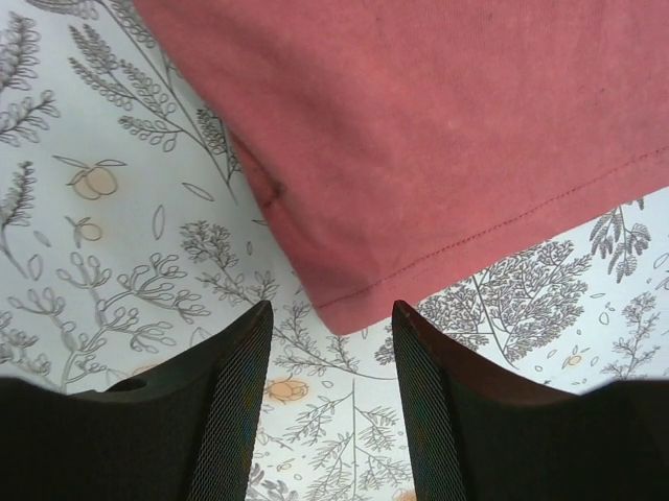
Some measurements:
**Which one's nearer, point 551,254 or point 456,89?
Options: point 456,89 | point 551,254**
point 456,89

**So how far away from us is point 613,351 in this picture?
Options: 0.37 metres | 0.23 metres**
0.23 metres

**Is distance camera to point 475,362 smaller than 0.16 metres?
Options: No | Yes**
Yes

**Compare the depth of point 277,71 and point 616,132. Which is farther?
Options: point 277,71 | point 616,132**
point 616,132

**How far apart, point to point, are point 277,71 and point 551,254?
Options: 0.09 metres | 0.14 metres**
0.14 metres

